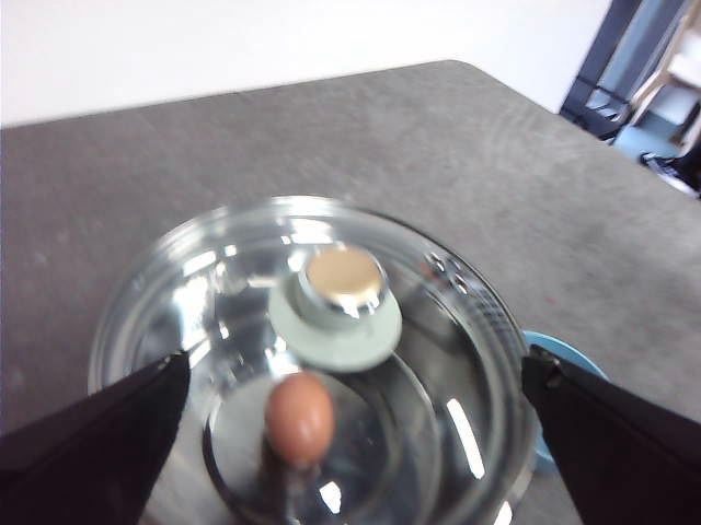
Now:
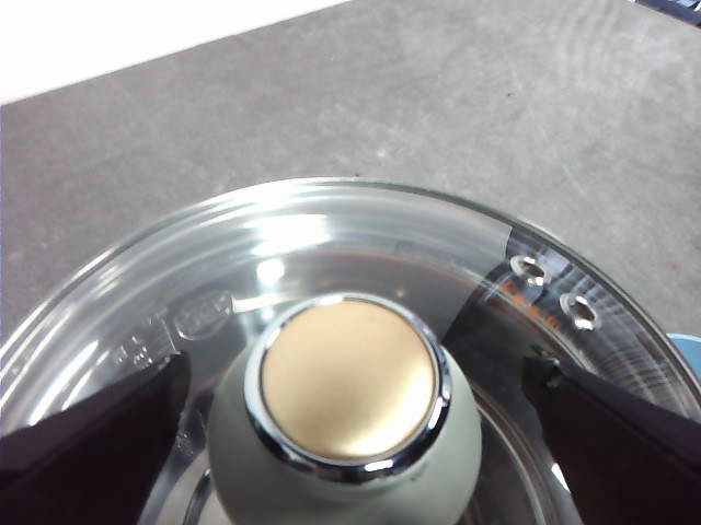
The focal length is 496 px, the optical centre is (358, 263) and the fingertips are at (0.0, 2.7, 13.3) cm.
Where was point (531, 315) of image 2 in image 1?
[436, 293]
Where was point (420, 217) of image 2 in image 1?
[377, 231]
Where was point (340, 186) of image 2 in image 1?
[329, 205]
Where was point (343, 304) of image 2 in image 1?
[342, 251]
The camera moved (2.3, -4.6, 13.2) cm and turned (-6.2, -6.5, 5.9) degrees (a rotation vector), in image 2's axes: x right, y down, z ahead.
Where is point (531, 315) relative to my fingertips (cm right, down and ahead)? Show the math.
In image 1: (436, 293)
Lens distortion: small
Corrected for the turn = (436, 293) rotated by (6.2, 6.5, -5.9) degrees = (495, 228)
Parallax in y = 228 - 315 = -87 px
Pixels from centre = 228 - 263 = -35 px
Depth = (focal length * move down - pixels from centre * move ahead) / parallax = (496 * (-4.6) - (-35) * 13.2) / (-87) = (-2281.6 - (-462)) / (-87) = -1819.6 / (-87) = 20.9 cm
Right of the camera = (x - centre x) * depth / focal length = (531 - 358) * 20.9 / 496 = 7.3 cm
Down from the camera = (y - centre y) * depth / focal length = (315 - 263) * 20.9 / 496 = 2.2 cm
From the fingertips = (right, down, depth) - fingertips = (7.3, 2.2, 20.9) - (0.0, 2.7, 13.3) = (7.3, -0.5, 7.6) cm
Between the fingers? no
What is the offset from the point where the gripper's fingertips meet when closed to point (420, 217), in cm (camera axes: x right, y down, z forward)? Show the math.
In image 1: (377, 231)
Lens distortion: small
Corrected for the turn = (377, 231) rotated by (6.2, 6.5, -5.9) degrees = (428, 171)
Parallax in y = 171 - 217 = -46 px
Pixels from centre = 171 - 263 = -92 px
Depth = (focal length * move down - pixels from centre * move ahead) / parallax = (496 * (-4.6) - (-92) * 13.2) / (-46) = (-2281.6 - (-1214.4)) / (-46) = -1067.2 / (-46) = 23.2 cm
Right of the camera = (x - centre x) * depth / focal length = (420 - 358) * 23.2 / 496 = 2.9 cm
Down from the camera = (y - centre y) * depth / focal length = (217 - 263) * 23.2 / 496 = -2.2 cm
From the fingertips = (right, down, depth) - fingertips = (2.9, -2.2, 23.2) - (0.0, 2.7, 13.3) = (2.9, -4.9, 9.9) cm
Between the fingers? no
